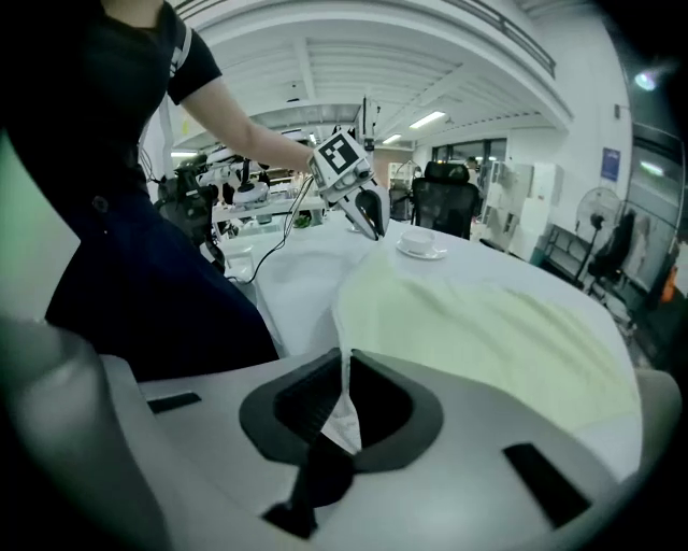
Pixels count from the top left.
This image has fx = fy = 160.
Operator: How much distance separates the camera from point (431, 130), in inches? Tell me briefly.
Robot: Maybe 139.6 inches.
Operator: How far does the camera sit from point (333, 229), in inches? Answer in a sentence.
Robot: I'd say 26.3 inches.
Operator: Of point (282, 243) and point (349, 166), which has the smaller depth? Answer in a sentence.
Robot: The closer one is point (349, 166).
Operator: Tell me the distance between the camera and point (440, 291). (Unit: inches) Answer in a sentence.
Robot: Its depth is about 11.8 inches.
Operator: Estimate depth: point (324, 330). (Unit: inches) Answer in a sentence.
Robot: It's about 9.5 inches away.
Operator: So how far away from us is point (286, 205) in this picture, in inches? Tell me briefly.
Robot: 54.2 inches or so.
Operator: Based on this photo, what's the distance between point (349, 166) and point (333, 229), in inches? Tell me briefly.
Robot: roughly 17.2 inches
